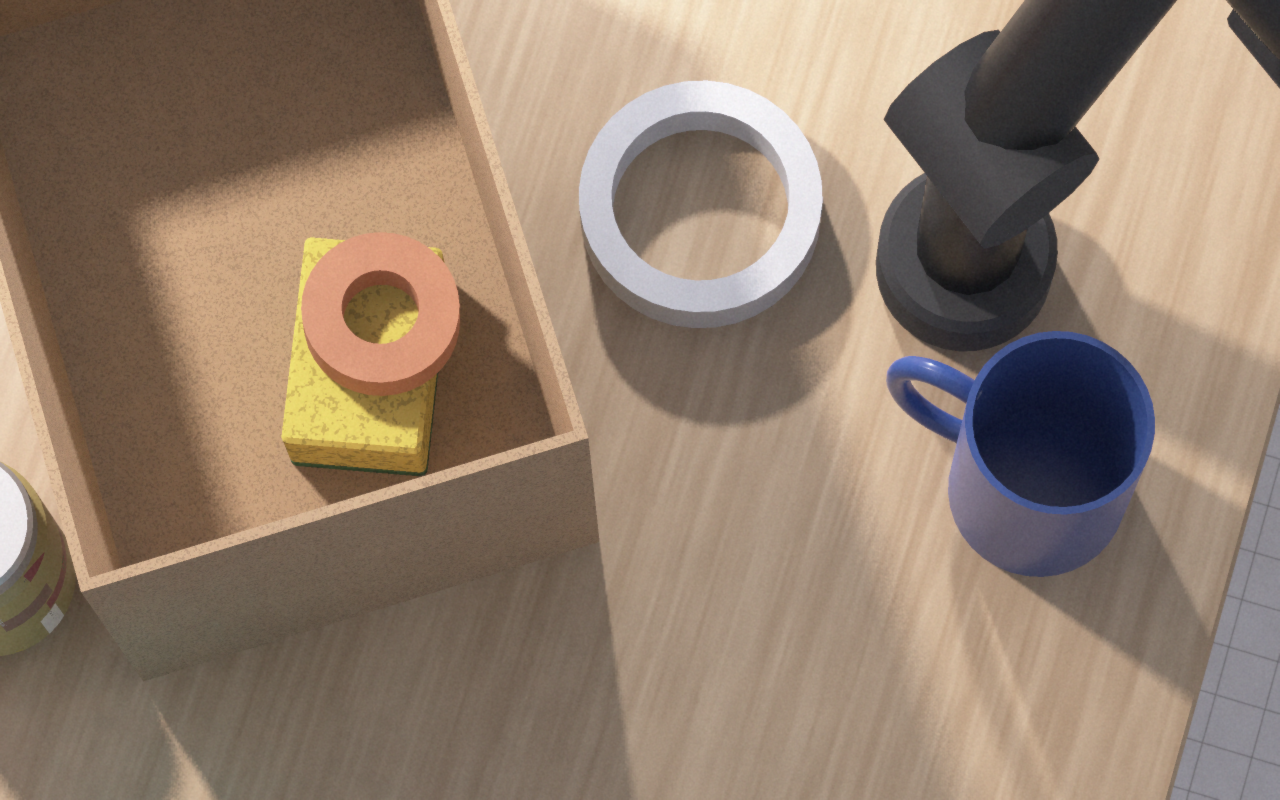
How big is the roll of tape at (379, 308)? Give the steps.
Actual span ≈ 6.8 cm
Endpoints: (372, 233), (388, 394)
Apparent span = sqrt((388 - 372)^2 + (394 - 233)^2) = 162 px
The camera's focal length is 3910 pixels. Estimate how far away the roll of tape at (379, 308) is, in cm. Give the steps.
Depth = focal length * actual span / apparent span = 3910 * 6.8 / 162 = 164.1 cm
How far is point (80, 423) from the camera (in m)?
1.661
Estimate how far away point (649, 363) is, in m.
1.670
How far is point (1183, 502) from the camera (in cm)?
165.0
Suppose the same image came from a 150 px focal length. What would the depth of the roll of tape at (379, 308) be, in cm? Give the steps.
Depth = focal length * actual span / apparent span = 150 * 6.8 / 162 = 6.3 cm
